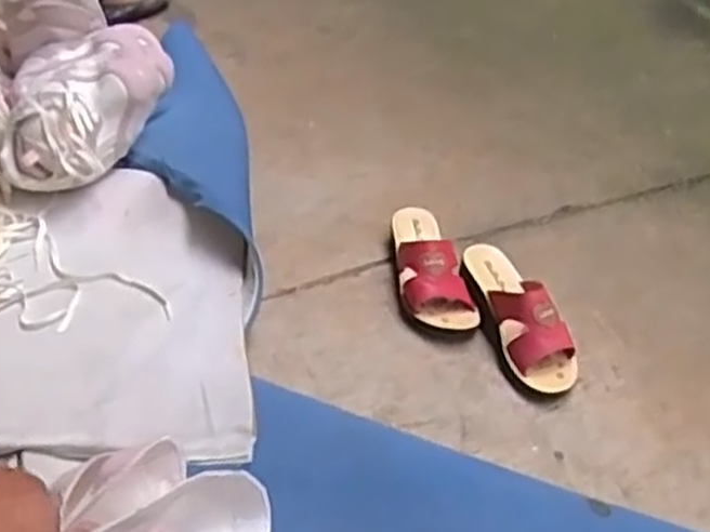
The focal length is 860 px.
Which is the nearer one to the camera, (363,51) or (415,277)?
(415,277)

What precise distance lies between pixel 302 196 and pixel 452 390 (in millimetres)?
388

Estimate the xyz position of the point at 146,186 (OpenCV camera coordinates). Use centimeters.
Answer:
(-28.0, -10.7, 114.3)

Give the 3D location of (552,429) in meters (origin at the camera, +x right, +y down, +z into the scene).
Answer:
(0.219, 0.182, 0.954)

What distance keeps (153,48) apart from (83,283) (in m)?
0.385

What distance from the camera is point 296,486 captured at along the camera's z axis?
2.811 ft

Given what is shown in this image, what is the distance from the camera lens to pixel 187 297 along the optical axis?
1.021m

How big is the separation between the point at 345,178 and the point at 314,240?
0.402 feet

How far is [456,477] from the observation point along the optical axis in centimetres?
84.8

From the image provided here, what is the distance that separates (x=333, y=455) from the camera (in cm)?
87.6

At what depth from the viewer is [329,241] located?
1.180 meters

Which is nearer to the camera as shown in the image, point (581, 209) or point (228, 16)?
point (581, 209)

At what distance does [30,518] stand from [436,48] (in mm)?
1368

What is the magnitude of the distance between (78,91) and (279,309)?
0.404 m

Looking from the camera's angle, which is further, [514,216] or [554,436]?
[514,216]

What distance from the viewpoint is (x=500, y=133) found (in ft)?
4.517

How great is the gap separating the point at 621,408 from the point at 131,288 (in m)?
0.596

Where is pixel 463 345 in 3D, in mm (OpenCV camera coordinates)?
(130, 95, 1029)

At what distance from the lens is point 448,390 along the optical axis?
3.230ft

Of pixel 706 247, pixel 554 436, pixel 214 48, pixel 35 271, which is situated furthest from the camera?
pixel 214 48

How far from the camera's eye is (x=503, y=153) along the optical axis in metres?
1.336

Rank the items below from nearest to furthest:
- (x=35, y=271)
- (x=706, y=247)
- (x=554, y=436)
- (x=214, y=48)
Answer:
(x=554, y=436) < (x=35, y=271) < (x=706, y=247) < (x=214, y=48)

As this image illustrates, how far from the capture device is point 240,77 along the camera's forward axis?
1456 mm
